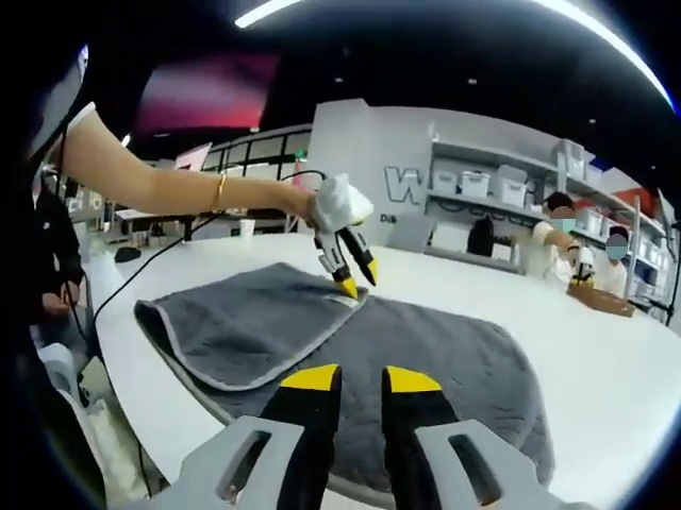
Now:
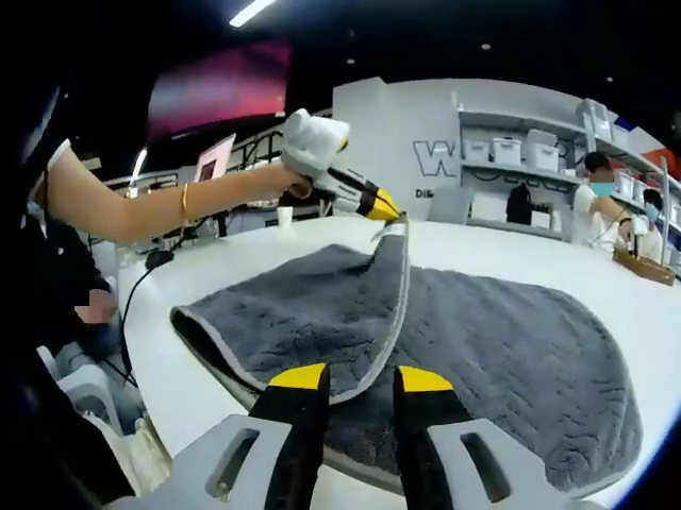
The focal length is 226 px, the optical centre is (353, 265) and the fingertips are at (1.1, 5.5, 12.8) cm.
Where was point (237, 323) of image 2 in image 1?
[196, 324]
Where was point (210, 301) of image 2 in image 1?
[171, 300]
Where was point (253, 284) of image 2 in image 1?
[211, 290]
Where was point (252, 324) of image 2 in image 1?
[209, 327]
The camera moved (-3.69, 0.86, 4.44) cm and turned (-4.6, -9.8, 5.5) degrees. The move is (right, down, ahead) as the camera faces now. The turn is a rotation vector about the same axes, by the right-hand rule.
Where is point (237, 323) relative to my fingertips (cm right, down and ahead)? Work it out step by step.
Same point in image 1: (196, 324)
Lens distortion: too large to triangulate
Depth ≈ 18.2 cm
Right of the camera ≈ -10.6 cm
Down from the camera ≈ 5.3 cm
From the fingertips = (right, down, depth) - fingertips = (-10.6, 5.3, 18.2) - (1.1, 5.5, 12.8) = (-11.7, -0.2, 5.4) cm
Between the fingers? no
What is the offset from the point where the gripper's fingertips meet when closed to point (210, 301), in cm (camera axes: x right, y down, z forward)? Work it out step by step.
Same point in image 1: (171, 300)
Lens distortion: too large to triangulate
Depth ≈ 22.6 cm
Right of the camera ≈ -17.0 cm
Down from the camera ≈ 4.3 cm
From the fingertips = (right, down, depth) - fingertips = (-17.0, 4.3, 22.6) - (1.1, 5.5, 12.8) = (-18.1, -1.2, 9.8) cm
Between the fingers? no
